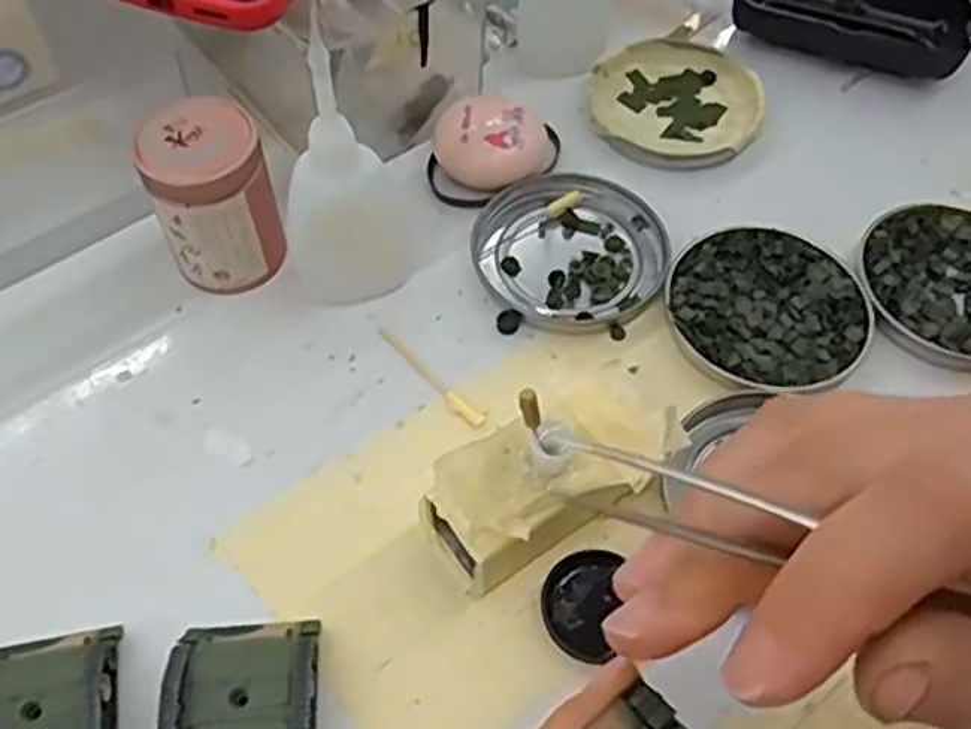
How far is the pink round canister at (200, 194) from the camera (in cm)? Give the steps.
Edge pixels: (178, 100), (258, 286)
Real size ≈ 7.8 cm
Size in the image = √((258 - 178)² + (286 - 100)²) = 202 px
Focal length ≈ 900 px
Depth = focal length × real size / size in the image = 900 × 7.8 / 202 = 34.8 cm
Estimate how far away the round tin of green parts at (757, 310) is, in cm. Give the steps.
Edge pixels: (665, 306), (872, 307)
Real size ≈ 8.2 cm
Size in the image = √((872 - 665)² + (307 - 306)²) = 207 px
Depth = focal length × real size / size in the image = 900 × 8.2 / 207 = 35.7 cm
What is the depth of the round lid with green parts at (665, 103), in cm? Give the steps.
Edge pixels: (585, 103), (765, 103)
Real size ≈ 8.5 cm
Size in the image = 765 - 585 = 180 px
Depth = focal length × real size / size in the image = 900 × 8.5 / 180 = 42.5 cm
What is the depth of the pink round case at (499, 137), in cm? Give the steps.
Edge pixels: (433, 143), (552, 143)
Real size ≈ 5.2 cm
Size in the image = 552 - 433 = 119 px
Depth = focal length × real size / size in the image = 900 × 5.2 / 119 = 39.3 cm
